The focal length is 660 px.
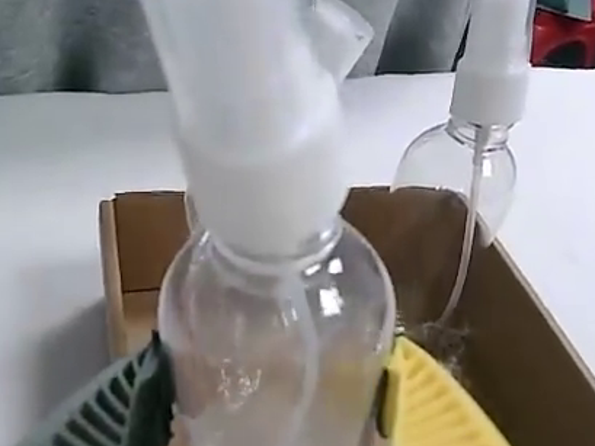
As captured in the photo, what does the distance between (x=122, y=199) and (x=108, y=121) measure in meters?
0.16

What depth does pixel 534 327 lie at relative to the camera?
249 mm

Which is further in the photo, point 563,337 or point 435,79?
point 435,79

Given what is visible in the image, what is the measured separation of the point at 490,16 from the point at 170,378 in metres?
0.15

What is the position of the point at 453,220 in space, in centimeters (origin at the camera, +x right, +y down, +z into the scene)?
(5.8, -0.1, 25.1)

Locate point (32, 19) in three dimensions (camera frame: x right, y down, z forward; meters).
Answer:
(-0.144, -0.110, 0.355)

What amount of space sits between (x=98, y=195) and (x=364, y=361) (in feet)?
0.86

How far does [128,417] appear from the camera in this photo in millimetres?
101

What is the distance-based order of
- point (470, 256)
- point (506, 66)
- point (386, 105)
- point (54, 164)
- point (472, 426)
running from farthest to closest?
point (386, 105) > point (54, 164) > point (470, 256) > point (506, 66) > point (472, 426)

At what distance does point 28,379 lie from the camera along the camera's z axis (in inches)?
9.56

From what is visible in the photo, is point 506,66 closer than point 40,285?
Yes

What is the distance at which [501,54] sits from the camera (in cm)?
20.8

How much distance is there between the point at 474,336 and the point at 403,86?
28.3 cm

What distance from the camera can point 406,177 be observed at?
0.825ft

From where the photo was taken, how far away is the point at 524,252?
1.213 ft

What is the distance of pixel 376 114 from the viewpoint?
1.554ft

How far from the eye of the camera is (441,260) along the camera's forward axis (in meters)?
0.27

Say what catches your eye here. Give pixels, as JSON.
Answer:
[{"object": "clear plastic spray bottle", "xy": [274, 334]}]
